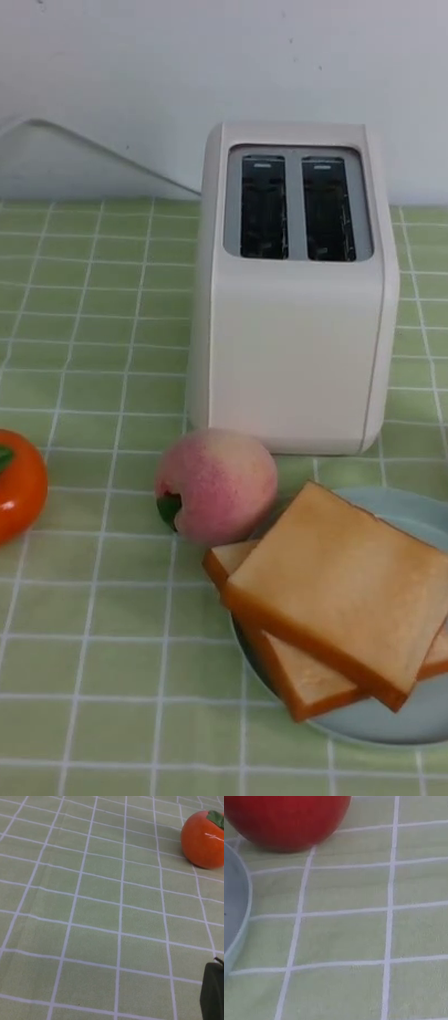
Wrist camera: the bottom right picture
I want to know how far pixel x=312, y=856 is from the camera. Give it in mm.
398 mm

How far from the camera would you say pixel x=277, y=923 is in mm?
358 mm

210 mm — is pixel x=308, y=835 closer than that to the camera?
Nope

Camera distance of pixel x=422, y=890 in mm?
356 mm

